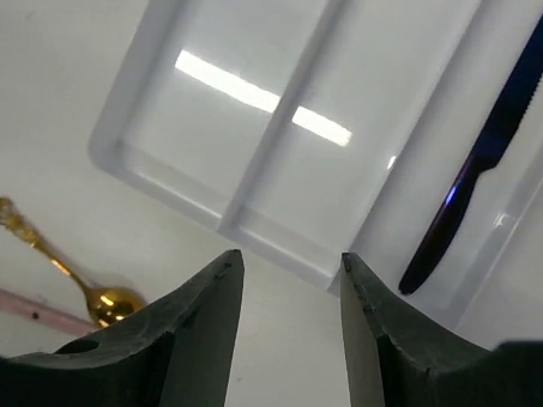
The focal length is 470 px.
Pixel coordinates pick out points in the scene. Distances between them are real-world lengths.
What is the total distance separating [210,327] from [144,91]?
270mm

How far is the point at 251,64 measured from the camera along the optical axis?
32.2 centimetres

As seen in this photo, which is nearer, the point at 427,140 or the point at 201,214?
the point at 427,140

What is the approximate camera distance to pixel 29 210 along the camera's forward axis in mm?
371

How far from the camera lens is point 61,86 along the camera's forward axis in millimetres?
356

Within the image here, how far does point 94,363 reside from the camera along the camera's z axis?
63mm

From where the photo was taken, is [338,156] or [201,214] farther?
[201,214]

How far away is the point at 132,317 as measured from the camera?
0.095 metres

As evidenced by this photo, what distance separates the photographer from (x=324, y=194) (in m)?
0.320

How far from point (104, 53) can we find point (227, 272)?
27.7 cm

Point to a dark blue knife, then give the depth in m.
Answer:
[492,146], 0.291 m

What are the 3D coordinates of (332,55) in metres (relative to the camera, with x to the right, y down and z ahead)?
(0.041, -0.098, 0.309)

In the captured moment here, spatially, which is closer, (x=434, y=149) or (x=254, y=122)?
(x=434, y=149)

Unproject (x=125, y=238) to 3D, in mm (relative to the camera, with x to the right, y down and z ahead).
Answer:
(-108, 26, 357)

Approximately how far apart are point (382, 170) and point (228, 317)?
0.686 feet

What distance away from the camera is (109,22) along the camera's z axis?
1.127ft

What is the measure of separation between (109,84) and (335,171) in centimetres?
17.5

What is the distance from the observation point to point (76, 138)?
358 millimetres
